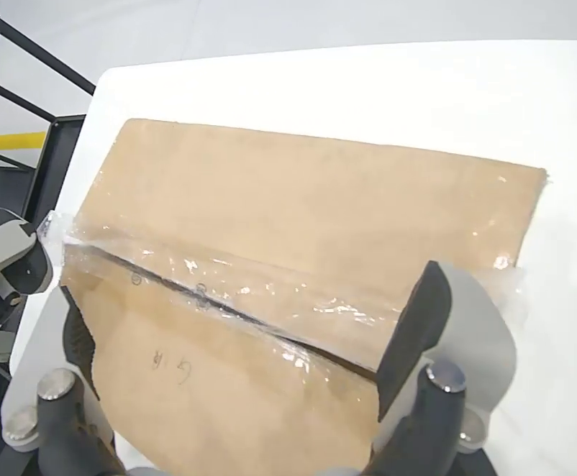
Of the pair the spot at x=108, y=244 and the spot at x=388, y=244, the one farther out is the spot at x=108, y=244.
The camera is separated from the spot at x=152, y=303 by 246 millimetres.
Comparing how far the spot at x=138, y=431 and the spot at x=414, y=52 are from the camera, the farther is the spot at x=414, y=52.
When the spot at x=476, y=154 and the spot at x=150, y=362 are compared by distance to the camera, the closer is the spot at x=150, y=362.
